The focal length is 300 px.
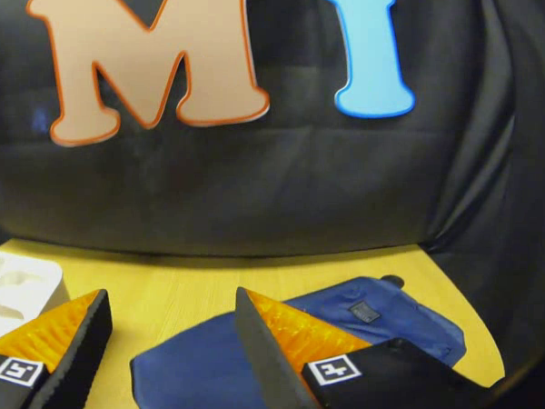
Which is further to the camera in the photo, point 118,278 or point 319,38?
point 118,278

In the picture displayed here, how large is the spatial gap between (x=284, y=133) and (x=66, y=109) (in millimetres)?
354

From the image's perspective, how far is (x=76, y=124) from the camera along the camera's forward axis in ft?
1.21

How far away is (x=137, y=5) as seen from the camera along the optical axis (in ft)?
0.95

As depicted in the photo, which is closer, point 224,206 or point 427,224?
point 224,206

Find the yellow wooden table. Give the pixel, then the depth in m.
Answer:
(179, 284), 0.528 m

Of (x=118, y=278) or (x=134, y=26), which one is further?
(x=118, y=278)

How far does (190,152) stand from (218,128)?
0.06m

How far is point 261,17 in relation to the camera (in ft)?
1.13

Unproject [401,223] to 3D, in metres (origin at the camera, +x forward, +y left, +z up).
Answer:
(0.624, -0.301, -0.054)

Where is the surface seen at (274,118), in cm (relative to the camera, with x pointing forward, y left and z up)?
(43.6, -0.8, 14.8)

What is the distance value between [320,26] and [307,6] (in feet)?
0.13

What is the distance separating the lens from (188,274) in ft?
1.84

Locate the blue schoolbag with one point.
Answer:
[197,394]

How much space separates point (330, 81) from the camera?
419 mm

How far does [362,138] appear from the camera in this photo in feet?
1.59

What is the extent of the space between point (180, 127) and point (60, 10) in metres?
0.29

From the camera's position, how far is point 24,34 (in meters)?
0.25

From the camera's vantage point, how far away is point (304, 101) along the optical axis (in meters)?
0.43
